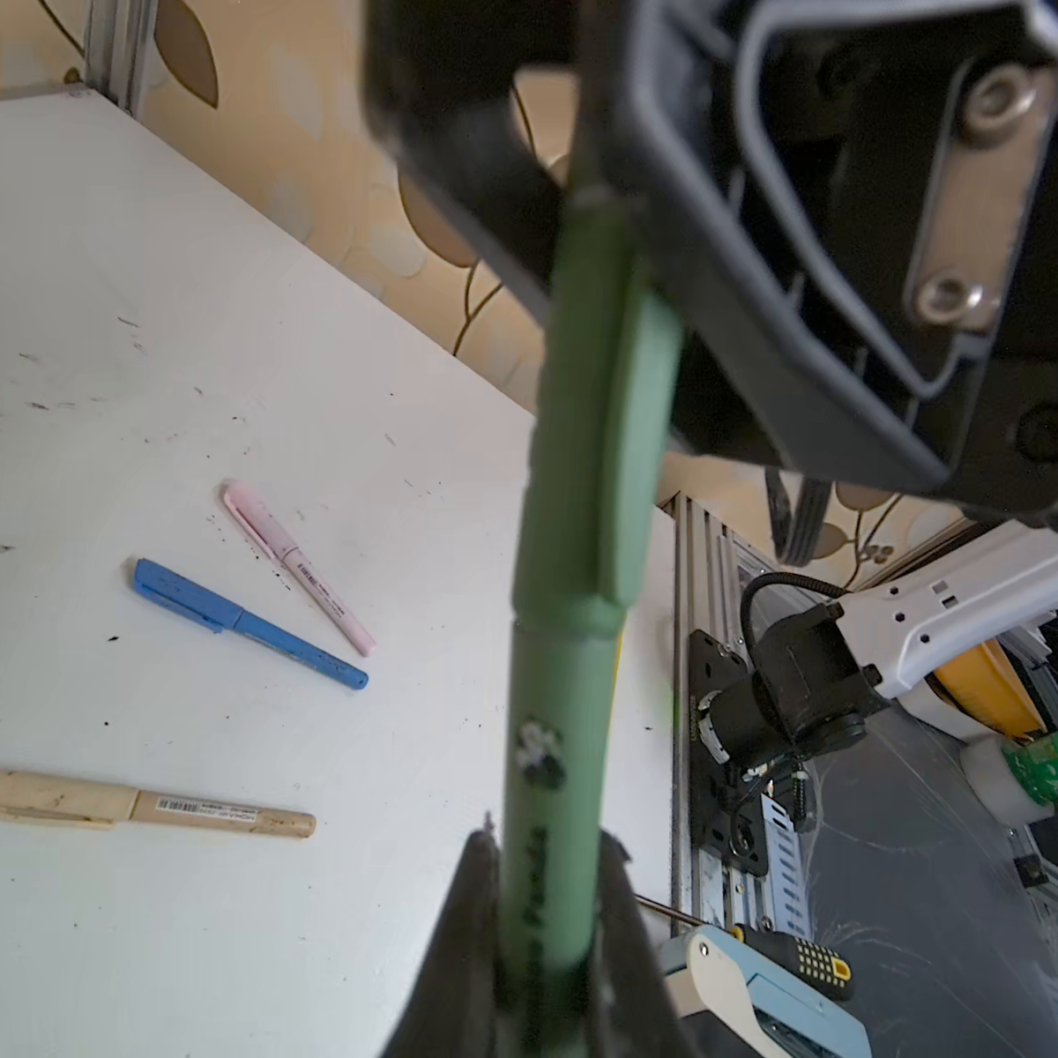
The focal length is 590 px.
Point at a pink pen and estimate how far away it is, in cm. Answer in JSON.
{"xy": [242, 501], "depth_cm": 37.7}
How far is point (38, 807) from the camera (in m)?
0.242
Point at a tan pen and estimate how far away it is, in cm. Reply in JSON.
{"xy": [7, 795], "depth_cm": 23.7}
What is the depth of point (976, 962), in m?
0.538
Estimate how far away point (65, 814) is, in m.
0.248
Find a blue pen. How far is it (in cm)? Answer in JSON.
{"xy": [160, 585], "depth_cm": 31.7}
